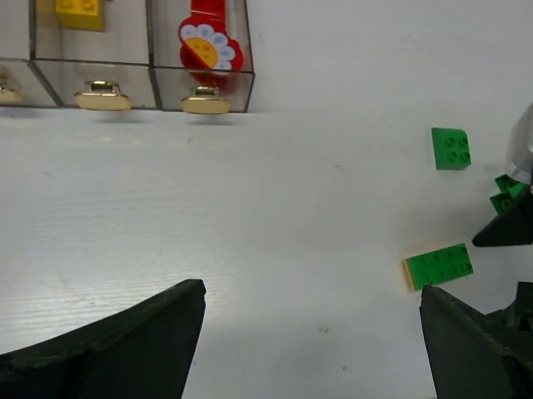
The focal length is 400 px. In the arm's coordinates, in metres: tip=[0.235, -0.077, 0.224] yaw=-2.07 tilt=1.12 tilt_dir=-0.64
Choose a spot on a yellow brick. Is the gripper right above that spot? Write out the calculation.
Yellow brick: at (77, 14)
Going straight down, the gripper lands at: (250, 317)
Offset right in the image: about -0.163 m
Offset up in the image: about 0.253 m
Image right, in the arm's axes = (cos(yaw), sin(yaw)) = (cos(-2.07), sin(-2.07)) = (-0.479, -0.878)
Image up, in the arm's axes = (-sin(yaw), cos(yaw)) = (0.878, -0.479)
Move = offset right * image right + offset up * image up = -0.163 * (-0.479, -0.878) + 0.253 * (0.878, -0.479) = (0.300, 0.022) m
Target = tip + move = (0.235, -0.077) + (0.300, 0.022) = (0.535, -0.055) m
Distance to move = sqrt(0.300^2 + 0.022^2) = 0.301 m
Lined up (within 0.02 m)? 0.301 >= 0.02, so no
